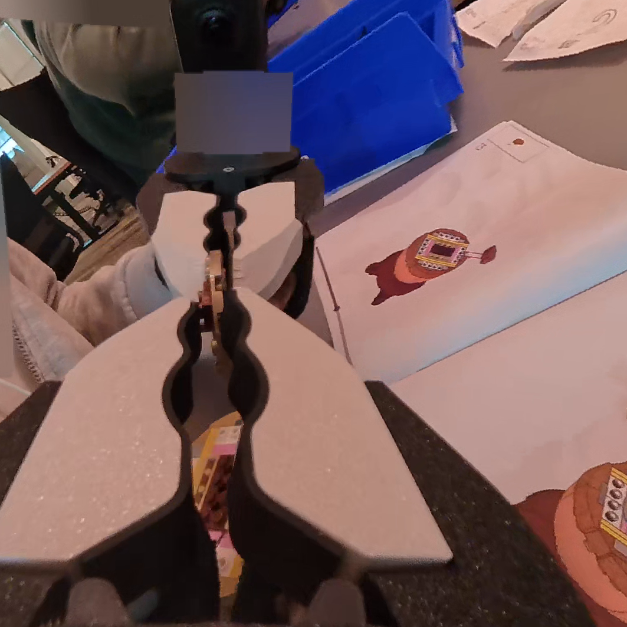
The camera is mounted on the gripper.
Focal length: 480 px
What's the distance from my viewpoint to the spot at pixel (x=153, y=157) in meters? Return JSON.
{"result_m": 1.001}
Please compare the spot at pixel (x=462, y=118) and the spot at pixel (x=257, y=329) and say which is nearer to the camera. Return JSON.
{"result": "spot at pixel (x=257, y=329)"}
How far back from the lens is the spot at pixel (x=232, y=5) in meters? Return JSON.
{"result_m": 0.219}
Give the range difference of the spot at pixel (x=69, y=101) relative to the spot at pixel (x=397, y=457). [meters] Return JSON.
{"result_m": 0.863}
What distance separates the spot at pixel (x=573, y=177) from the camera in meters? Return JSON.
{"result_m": 0.320}
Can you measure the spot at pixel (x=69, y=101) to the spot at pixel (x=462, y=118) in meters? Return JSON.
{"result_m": 0.856}
